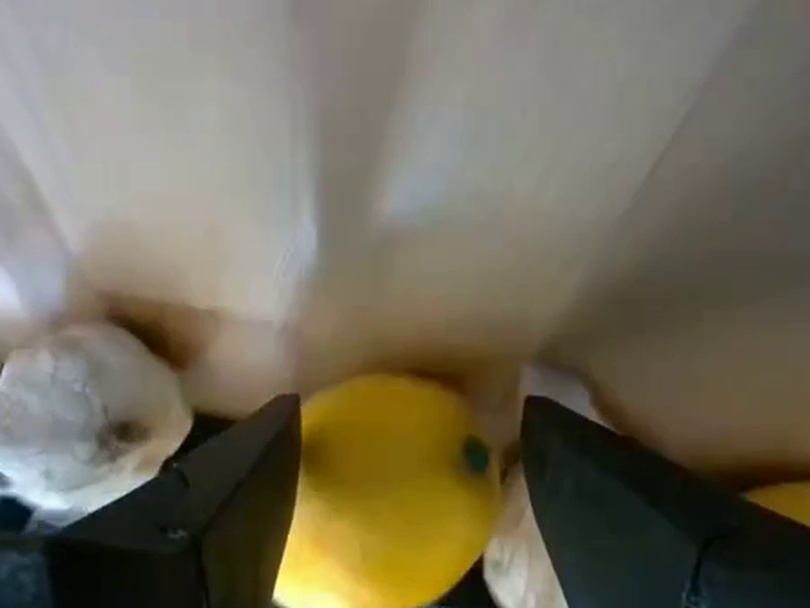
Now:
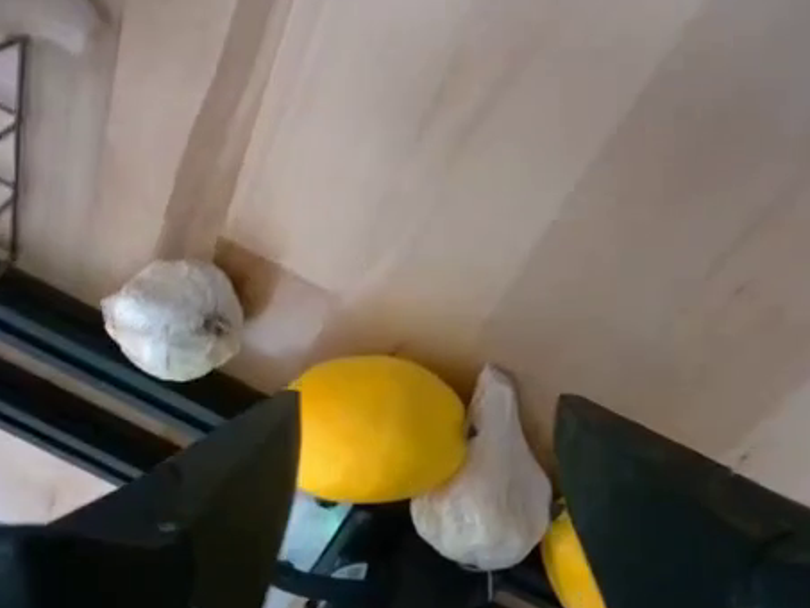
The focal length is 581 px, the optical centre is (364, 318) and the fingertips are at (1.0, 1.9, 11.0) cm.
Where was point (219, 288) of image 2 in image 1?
[109, 375]
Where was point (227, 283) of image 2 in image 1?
[130, 349]
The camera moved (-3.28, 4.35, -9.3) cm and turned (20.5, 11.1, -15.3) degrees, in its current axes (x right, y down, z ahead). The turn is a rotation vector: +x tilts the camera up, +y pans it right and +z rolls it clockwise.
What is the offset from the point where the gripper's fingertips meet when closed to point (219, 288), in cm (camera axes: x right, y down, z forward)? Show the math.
In image 1: (109, 375)
Lens distortion: small
Corrected for the turn = (109, 375) rotated by (-20.5, -11.1, 15.3) degrees = (-110, 516)
Disparity in x = -110 − 219 = -329 px
Pixels from centre = -110 − 364 = -474 px
Depth = (focal length × move right − pixels from centre × move ahead) / disparity = (581 × (-3.28) − (-474) × (-9.3)) / (-329) = (-1905.68 − 4408.2) / (-329) = -6313.88 / (-329) = 19.2 cm
Right of the camera = (x − centre x) × depth / focal length = (219 − 364) × 19.2 / 581 = -4.8 cm
Down from the camera = (y − centre y) × depth / focal length = (288 − 318) × 19.2 / 581 = -1.0 cm
From the fingertips = (right, down, depth) − fingertips = (-4.8, -1.0, 19.2) − (1.0, 1.9, 11.0) = (-5.8, -2.9, 8.2) cm
Between the fingers? no
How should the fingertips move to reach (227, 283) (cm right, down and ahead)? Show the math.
In image 1: (130, 349)
Lens distortion: small
Corrected for the turn = (130, 349) rotated by (-20.5, -11.1, 15.3) degrees = (-68, 490)
Disparity in x = -68 − 227 = -295 px
Pixels from centre = -68 − 364 = -432 px
Depth = (focal length × move right − pixels from centre × move ahead) / disparity = (581 × (-3.28) − (-432) × (-9.3)) / (-295) = (-1905.68 − 4017.6) / (-295) = -5923.28 / (-295) = 20.1 cm
Right of the camera = (x − centre x) × depth / focal length = (227 − 364) × 20.1 / 581 = -4.7 cm
Down from the camera = (y − centre y) × depth / focal length = (283 − 318) × 20.1 / 581 = -1.2 cm
From the fingertips = (right, down, depth) − fingertips = (-4.7, -1.2, 20.1) − (1.0, 1.9, 11.0) = (-5.7, -3.1, 9.1) cm
Between the fingers? no
